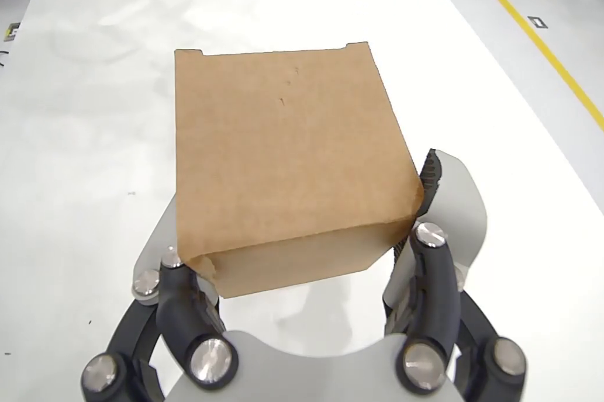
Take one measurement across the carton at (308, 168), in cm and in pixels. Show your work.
Physical size ≈ 7.8 cm
Endpoints: (176, 174), (414, 165)
Apparent size = √((414 − 176)² + (174 − 165)²) = 238 px
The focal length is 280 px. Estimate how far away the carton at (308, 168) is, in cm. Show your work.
Depth = focal length × physical size ÷ apparent size = 280 × 7.8 ÷ 238 = 9.2 cm
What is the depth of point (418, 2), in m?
0.44
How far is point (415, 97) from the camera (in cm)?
33.4
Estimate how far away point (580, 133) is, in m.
1.34
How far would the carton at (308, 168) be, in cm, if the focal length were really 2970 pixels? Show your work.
Depth = focal length × physical size ÷ apparent size = 2970 × 7.8 ÷ 238 = 97.3 cm
